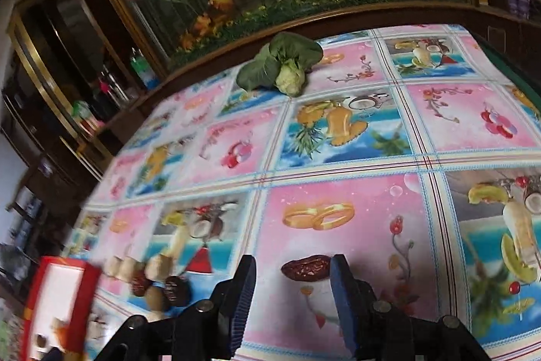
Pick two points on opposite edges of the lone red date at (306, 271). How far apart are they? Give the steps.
Real size ≈ 1.5 cm
Endpoints: (304, 257), (309, 282)
Size in pixels = sqrt((309 - 304)^2 + (282 - 257)^2) = 25 px
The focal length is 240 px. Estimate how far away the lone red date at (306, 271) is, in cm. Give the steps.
Distance = focal length * real size / size in pixels = 240 * 1.5 / 25 = 14.4 cm
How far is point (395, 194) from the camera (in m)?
0.159
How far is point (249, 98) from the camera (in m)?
0.358
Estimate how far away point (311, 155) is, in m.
0.214
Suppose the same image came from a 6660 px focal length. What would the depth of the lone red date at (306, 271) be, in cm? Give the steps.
Distance = focal length * real size / size in pixels = 6660 * 1.5 / 25 = 399.6 cm
